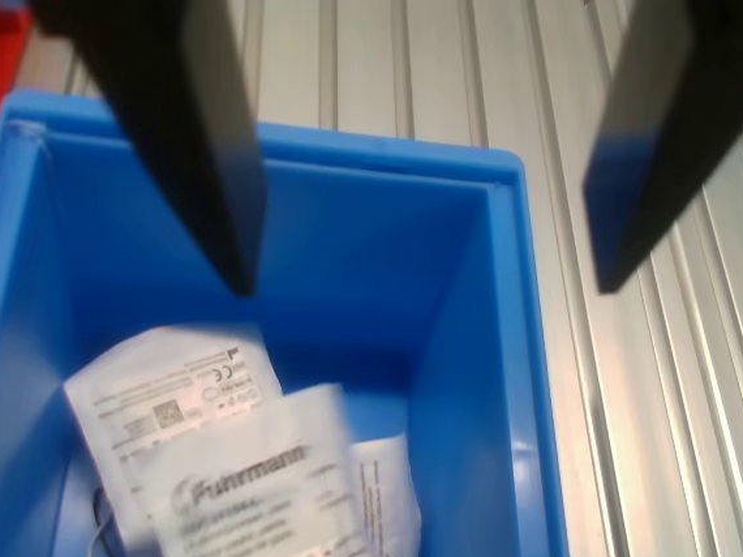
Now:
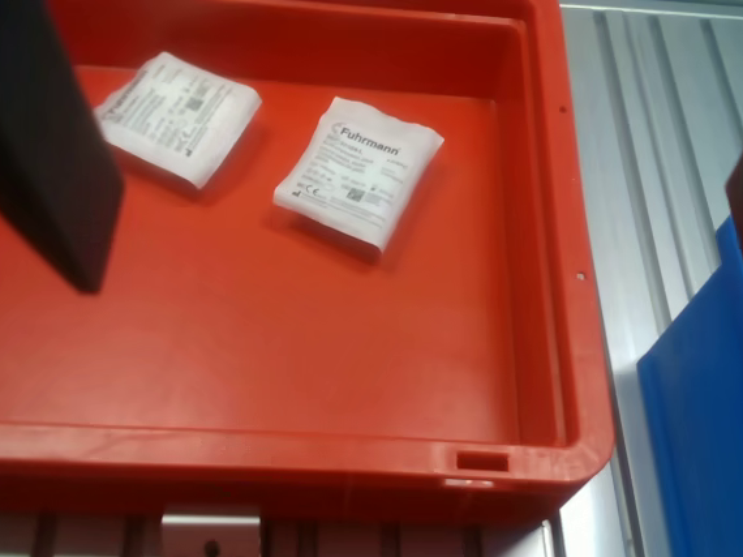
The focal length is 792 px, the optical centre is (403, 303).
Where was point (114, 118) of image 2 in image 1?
out of view
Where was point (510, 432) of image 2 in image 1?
out of view
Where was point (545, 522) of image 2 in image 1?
out of view
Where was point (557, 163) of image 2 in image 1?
out of view
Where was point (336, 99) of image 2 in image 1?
out of view
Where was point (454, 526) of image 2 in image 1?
out of view
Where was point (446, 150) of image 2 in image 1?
out of view
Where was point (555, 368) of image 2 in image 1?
out of view
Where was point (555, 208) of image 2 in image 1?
out of view
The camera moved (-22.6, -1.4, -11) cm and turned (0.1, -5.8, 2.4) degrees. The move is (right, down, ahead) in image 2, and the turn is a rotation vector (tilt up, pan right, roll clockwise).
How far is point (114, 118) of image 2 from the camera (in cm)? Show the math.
Match in image 1: out of view, so can't triangulate
Depth by eye ≈ 44.8 cm
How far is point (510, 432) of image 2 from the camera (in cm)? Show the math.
Match in image 1: out of view, so can't triangulate
Depth by eye ≈ 41.3 cm
